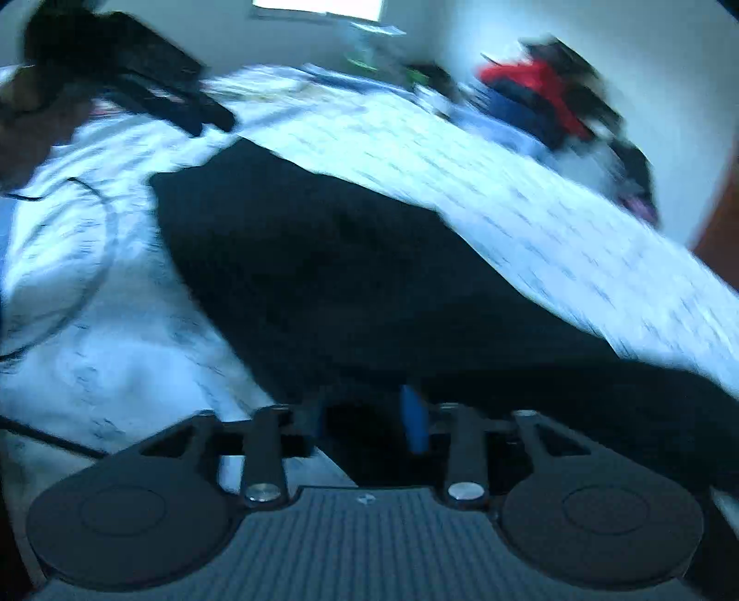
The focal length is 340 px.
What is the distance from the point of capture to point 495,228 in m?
0.354

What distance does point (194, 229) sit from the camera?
266 mm

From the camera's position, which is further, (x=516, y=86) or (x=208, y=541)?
(x=516, y=86)

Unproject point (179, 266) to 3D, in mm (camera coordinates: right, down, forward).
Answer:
(-143, -33, 233)

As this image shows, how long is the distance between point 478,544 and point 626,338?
0.989ft

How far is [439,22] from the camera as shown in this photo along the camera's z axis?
2.188 m

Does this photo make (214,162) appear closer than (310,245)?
No

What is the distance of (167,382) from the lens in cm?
16.5

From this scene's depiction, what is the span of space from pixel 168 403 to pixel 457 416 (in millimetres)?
146

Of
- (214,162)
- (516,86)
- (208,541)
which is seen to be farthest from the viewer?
(516,86)

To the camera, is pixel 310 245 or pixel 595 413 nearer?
pixel 595 413

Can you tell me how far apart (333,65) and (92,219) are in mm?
2581

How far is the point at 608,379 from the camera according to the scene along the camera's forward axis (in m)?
0.191

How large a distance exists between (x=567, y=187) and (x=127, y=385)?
0.717m

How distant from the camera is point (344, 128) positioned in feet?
1.858

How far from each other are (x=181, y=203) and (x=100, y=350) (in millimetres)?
190

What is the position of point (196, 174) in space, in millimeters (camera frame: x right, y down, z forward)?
(-203, -160, 348)

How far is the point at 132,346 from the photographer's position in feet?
0.572

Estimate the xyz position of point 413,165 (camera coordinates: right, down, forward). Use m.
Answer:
(0.065, -0.209, 0.462)

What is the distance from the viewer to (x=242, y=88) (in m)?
0.917

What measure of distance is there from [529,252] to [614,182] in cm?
171.8

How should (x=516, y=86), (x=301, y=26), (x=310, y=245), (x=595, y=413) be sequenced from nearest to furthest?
(x=595, y=413), (x=310, y=245), (x=516, y=86), (x=301, y=26)

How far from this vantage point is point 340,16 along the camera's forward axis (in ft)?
6.310
